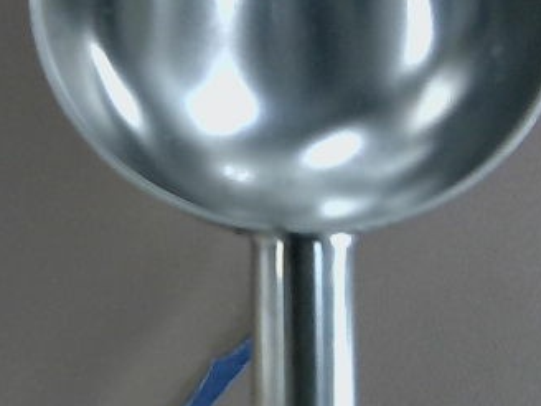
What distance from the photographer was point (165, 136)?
5.76 inches

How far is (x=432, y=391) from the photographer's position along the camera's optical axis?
0.875 feet

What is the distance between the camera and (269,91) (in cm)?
15.2

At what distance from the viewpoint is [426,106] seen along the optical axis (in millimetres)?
148

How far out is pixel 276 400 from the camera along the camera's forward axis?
110 mm

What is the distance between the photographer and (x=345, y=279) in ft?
0.38

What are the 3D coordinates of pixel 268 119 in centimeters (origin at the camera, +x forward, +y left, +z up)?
(15.0, 0.1, 1.6)

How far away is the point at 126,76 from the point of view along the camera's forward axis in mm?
148

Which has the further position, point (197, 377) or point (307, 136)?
point (197, 377)

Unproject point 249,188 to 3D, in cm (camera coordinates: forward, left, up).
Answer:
(14.3, 0.4, 0.3)

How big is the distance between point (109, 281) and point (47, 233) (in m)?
0.03

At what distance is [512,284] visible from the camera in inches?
10.65

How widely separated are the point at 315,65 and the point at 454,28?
1.12 inches

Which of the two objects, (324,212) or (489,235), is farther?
(489,235)

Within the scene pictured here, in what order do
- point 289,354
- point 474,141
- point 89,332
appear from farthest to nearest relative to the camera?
point 89,332 > point 474,141 > point 289,354

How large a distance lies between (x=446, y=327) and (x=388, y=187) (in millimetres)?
140

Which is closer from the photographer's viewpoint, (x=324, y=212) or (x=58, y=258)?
(x=324, y=212)

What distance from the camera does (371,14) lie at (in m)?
0.16

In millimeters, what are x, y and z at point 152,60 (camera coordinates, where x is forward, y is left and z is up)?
(151, 24, 29)

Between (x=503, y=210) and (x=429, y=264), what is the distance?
0.03 meters

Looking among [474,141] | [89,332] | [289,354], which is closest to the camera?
[289,354]

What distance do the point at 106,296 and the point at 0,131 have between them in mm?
68

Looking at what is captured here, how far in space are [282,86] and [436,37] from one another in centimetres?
3.2
